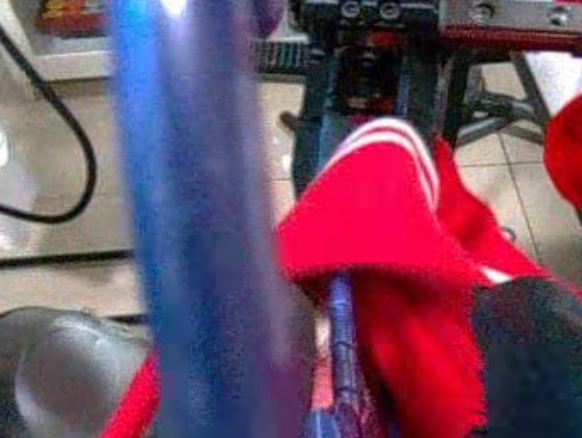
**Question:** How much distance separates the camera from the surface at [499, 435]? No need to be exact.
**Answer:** approx. 8 cm

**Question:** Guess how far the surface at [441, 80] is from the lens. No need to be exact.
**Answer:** approx. 20 cm

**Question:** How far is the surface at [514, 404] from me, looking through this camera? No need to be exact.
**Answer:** approx. 7 cm

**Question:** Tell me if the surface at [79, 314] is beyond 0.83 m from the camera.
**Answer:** no

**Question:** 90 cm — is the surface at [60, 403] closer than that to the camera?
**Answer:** yes

